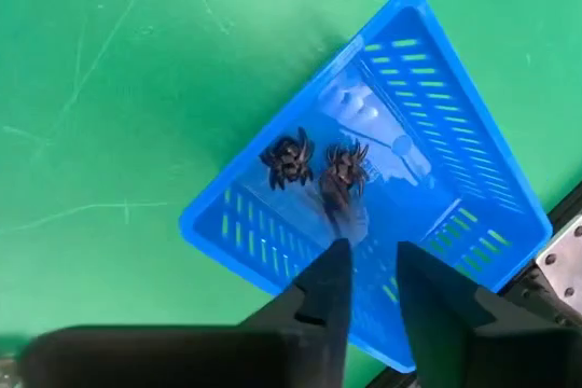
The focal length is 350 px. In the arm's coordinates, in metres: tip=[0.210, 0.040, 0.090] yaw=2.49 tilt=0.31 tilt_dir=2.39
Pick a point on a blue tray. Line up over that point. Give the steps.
Blue tray: at (426, 129)
Spot straight below the gripper: (324, 183)
Offset right in the image ~ 0.050 m
Offset up in the image ~ 0.024 m
Image right, in the arm's axes = (cos(yaw), sin(yaw)) = (cos(2.49), sin(2.49)) = (-0.795, 0.606)
Image up, in the arm's axes = (-sin(yaw), cos(yaw)) = (-0.606, -0.795)
Move = offset right * image right + offset up * image up = 0.050 * (-0.795, 0.606) + 0.024 * (-0.606, -0.795) = (-0.054, 0.011) m
New position = tip + move = (0.210, 0.040) + (-0.054, 0.011) = (0.156, 0.051) m
Length of the move = sqrt((-0.054)**2 + 0.011**2) = 0.055 m
Lined up to begin with (within 0.02 m)? 0.055 >= 0.02, so no
